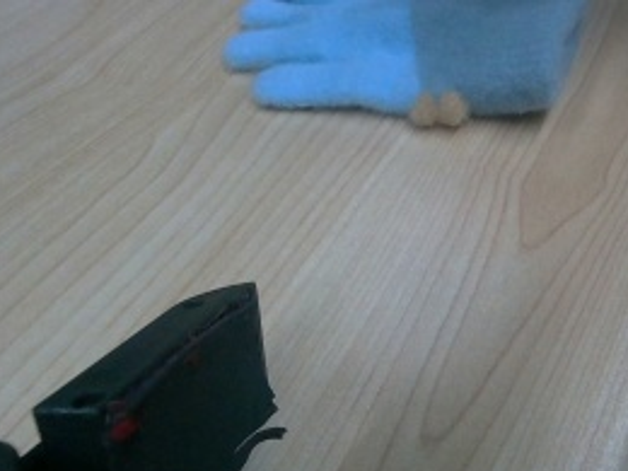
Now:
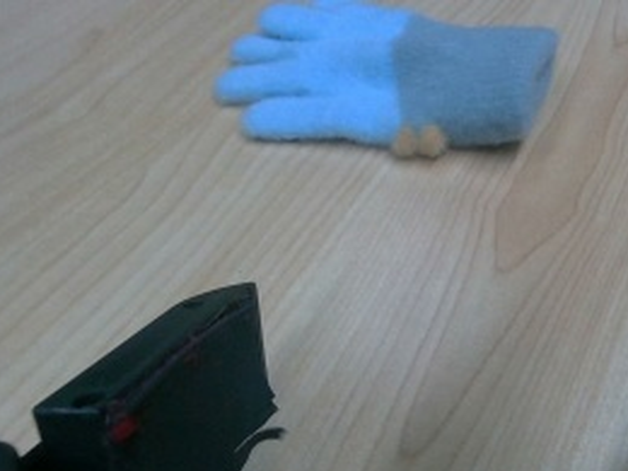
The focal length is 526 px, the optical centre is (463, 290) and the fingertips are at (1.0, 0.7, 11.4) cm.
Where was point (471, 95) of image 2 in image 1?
[495, 60]
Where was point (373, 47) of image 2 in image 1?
[390, 9]
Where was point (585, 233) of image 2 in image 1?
[615, 207]
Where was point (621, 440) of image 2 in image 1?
out of view
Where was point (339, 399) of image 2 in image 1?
[356, 380]
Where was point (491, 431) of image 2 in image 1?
[518, 415]
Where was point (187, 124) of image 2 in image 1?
[196, 91]
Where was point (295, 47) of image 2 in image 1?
[308, 10]
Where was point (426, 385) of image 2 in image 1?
[448, 366]
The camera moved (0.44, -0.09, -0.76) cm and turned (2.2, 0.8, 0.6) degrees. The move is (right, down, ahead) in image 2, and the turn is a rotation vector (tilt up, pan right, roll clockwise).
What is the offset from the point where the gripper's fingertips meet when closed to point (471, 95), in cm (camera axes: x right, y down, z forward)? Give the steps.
In image 1: (495, 60)
Lens distortion: small
Without the rotation = (495, 60) rotated by (-2.2, -0.8, -0.6) degrees = (485, 84)
Shift in x = 485 - 471 = 14 px
Pixels from centre = 485 - 463 = 22 px
Depth = (focal length · move right - pixels from centre · move ahead) / shift = (526 · 0.44 - 22 · (-0.76)) / 14 = (231.44 - (-16.72)) / 14 = 248.16 / 14 = 17.7 cm
Right of the camera = (x - centre x) · depth / focal length = (471 - 463) · 17.7 / 526 = 0.3 cm
Down from the camera = (y - centre y) · depth / focal length = (95 - 290) · 17.7 / 526 = -6.6 cm
From the fingertips = (right, down, depth) - fingertips = (0.3, -6.6, 17.7) - (1.0, 0.7, 11.4) = (-0.7, -7.3, 6.3) cm
Would closing now pinch that exact spot? no
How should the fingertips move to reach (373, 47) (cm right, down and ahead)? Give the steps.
In image 1: (390, 9)
Lens distortion: small
Without the rotation = (390, 9) rotated by (-2.2, -0.8, -0.6) degrees = (381, 35)
Shift in y = 35 - 47 = -12 px
Pixels from centre = 35 - 290 = -255 px
Depth = (focal length · move down - pixels from centre · move ahead) / shift = (526 · (-0.09) - (-255) · (-0.76)) / (-12) = (-47.34 - 193.8) / (-12) = -241.14 / (-12) = 20.1 cm
Right of the camera = (x - centre x) · depth / focal length = (373 - 463) · 20.1 / 526 = -3.4 cm
Down from the camera = (y - centre y) · depth / focal length = (47 - 290) · 20.1 / 526 = -9.3 cm
From the fingertips = (right, down, depth) - fingertips = (-3.4, -9.3, 20.1) - (1.0, 0.7, 11.4) = (-4.4, -10.0, 8.7) cm
Would closing now pinch that exact spot? no
